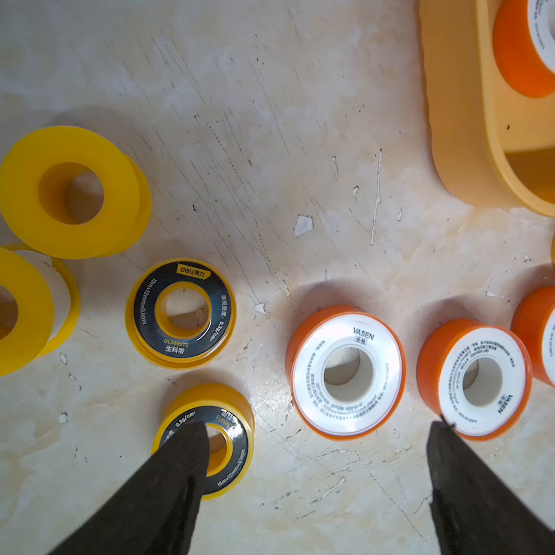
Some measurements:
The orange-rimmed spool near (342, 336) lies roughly 85mm from the fingertips.
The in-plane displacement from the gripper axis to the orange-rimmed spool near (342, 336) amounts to 19mm right and 25mm down.
